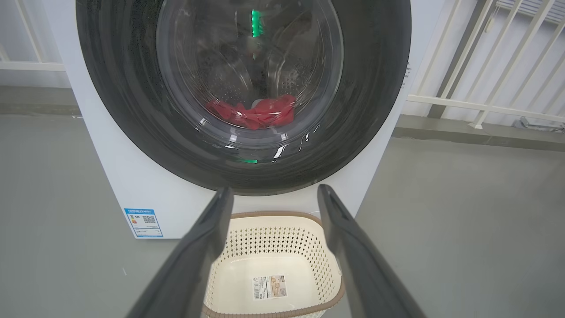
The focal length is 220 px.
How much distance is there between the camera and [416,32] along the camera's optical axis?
331mm

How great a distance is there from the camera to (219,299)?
468 millimetres

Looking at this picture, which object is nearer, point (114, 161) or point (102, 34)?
point (102, 34)

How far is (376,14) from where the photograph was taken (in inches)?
12.31

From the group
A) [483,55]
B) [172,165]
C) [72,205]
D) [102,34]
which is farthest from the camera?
[483,55]

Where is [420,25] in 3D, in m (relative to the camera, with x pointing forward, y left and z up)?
(0.325, -0.216, 0.225)

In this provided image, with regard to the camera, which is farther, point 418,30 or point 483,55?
point 483,55

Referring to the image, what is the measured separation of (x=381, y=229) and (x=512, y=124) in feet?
4.753

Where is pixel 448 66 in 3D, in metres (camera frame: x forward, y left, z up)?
(1.175, -0.937, 0.586)

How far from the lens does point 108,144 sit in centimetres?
38.4

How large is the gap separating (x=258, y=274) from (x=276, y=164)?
290 mm

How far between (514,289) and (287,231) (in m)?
0.756

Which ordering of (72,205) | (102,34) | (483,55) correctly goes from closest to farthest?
(102,34), (72,205), (483,55)

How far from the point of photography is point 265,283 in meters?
0.518

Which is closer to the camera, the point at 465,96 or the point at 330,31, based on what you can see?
the point at 330,31

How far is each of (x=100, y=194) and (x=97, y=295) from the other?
30.6 cm

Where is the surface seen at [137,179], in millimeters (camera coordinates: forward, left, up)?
(430, 296, -22)

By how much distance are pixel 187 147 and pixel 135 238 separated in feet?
1.057

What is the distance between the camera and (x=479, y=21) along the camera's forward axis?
3.337 feet

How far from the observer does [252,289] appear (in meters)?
0.499

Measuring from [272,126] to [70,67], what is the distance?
342mm

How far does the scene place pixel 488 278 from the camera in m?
0.650

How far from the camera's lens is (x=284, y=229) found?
0.560 metres
